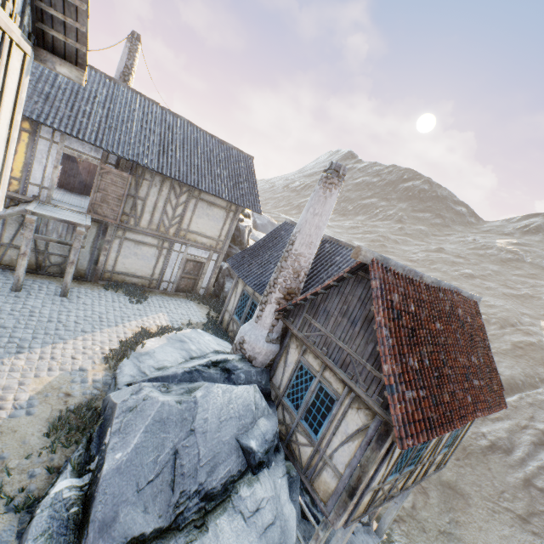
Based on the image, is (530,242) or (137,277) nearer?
(137,277)

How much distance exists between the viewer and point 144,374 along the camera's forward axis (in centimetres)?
773

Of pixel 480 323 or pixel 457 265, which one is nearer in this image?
pixel 480 323

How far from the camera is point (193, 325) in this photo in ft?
41.4

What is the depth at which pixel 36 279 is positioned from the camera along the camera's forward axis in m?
11.1

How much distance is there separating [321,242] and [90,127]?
10256 millimetres

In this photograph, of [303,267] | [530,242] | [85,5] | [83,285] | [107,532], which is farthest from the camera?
[530,242]

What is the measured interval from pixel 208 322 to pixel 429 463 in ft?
32.5

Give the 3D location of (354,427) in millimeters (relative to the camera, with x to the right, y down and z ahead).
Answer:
(1922, 3618, 6309)

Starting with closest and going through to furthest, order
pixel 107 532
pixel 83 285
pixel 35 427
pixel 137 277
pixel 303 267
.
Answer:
pixel 107 532, pixel 35 427, pixel 303 267, pixel 83 285, pixel 137 277

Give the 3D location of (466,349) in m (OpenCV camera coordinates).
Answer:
(6.16, 2.47, 8.63)

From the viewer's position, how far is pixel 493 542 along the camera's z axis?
17594 millimetres

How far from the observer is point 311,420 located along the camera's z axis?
7.29 m

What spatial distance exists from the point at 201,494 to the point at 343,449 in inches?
129

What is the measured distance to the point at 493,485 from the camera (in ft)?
67.8

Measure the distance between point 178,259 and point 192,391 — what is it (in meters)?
9.08

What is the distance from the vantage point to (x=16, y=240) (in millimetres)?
10711

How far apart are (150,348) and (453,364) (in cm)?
940

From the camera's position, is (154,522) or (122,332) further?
(122,332)

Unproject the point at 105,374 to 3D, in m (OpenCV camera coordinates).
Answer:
(-4.81, 2.96, 7.87)

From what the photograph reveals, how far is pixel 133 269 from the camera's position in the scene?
1340 centimetres

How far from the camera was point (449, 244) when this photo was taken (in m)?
73.9

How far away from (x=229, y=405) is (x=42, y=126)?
11717 mm
